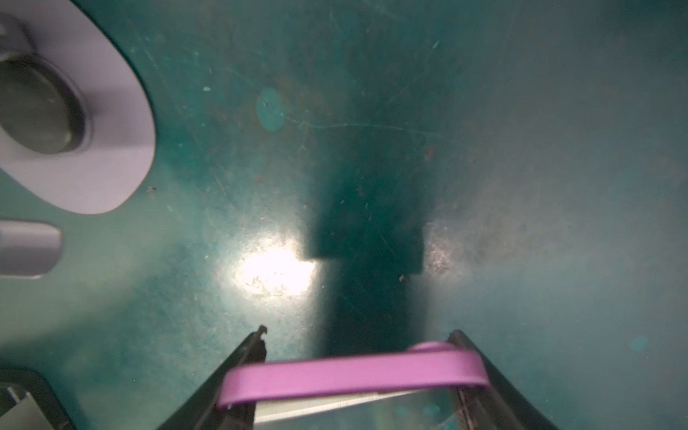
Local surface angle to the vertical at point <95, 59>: 88°
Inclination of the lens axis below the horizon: 67°
